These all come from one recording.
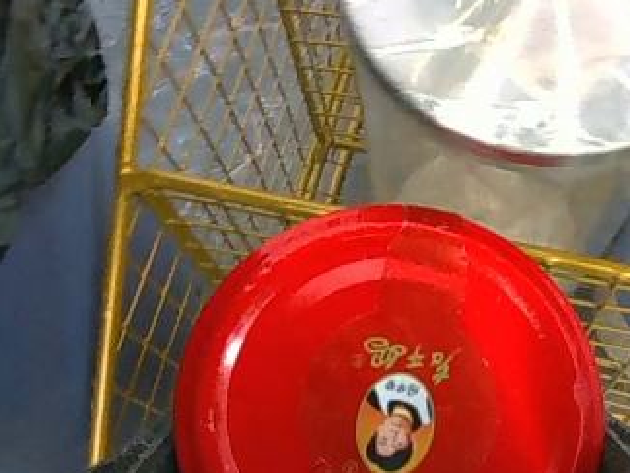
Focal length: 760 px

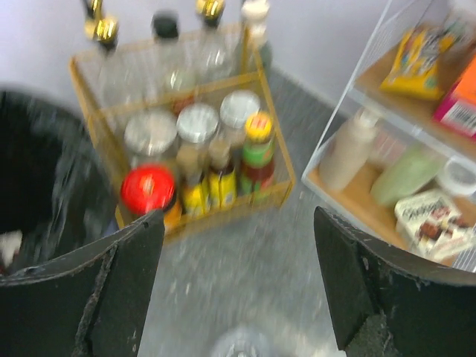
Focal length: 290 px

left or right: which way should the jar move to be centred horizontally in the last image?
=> Right
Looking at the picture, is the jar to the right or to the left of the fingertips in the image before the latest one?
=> Right
